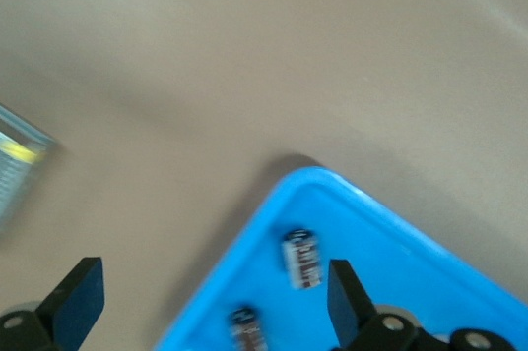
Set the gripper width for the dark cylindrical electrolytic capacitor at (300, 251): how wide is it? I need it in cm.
about 3.0 cm
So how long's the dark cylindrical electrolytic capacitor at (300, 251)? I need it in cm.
about 5.2 cm
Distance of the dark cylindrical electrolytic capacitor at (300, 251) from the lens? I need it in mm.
about 340 mm
